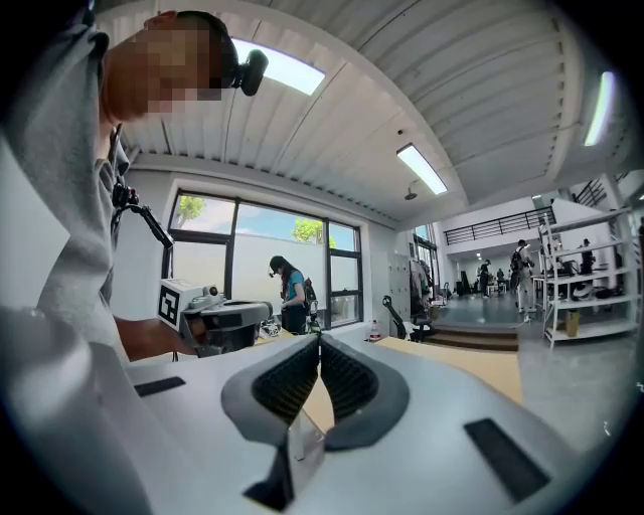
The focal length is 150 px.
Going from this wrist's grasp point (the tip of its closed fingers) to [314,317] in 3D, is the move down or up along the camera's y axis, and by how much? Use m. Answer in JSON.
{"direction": "down", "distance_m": 0.625}

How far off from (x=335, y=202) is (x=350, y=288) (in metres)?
1.740

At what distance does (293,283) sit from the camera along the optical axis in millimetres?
1694

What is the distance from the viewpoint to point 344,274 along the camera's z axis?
121.99 inches

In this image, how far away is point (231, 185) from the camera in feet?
6.012

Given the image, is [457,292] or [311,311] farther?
[457,292]

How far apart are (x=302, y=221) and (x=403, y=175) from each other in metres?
1.881

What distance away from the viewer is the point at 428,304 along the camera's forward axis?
11.614 feet

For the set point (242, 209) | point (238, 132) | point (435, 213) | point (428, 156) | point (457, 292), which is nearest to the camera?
point (238, 132)

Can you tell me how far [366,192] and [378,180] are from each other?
0.384 metres

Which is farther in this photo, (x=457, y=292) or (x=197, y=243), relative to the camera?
(x=457, y=292)

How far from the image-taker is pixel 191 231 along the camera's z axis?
1739mm

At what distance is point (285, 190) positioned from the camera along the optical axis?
219.3cm

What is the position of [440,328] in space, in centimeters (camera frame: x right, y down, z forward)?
(241.1, 135.4, 244.6)

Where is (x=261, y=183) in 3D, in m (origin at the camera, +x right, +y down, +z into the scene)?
(-0.844, -1.114, 1.980)

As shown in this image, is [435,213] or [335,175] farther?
[435,213]

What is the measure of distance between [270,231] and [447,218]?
367.2 cm

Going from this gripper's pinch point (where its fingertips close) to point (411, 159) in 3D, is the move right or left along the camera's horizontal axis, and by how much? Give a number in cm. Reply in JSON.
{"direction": "right", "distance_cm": 97.8}

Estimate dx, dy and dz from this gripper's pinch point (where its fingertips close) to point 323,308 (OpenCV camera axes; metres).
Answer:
(0.073, 0.817, 2.618)

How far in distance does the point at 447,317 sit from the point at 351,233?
3.126 meters

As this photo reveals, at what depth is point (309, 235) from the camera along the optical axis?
278.8 centimetres

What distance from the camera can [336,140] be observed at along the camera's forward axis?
151.3cm

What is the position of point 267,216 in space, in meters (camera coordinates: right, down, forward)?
(-0.874, -0.733, 2.405)

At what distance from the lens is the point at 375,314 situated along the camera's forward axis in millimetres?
2863

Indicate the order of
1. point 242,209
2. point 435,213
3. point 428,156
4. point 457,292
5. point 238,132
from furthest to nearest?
1. point 457,292
2. point 435,213
3. point 242,209
4. point 428,156
5. point 238,132

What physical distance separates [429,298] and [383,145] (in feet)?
13.099

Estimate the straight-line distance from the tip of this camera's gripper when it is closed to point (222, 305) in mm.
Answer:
190
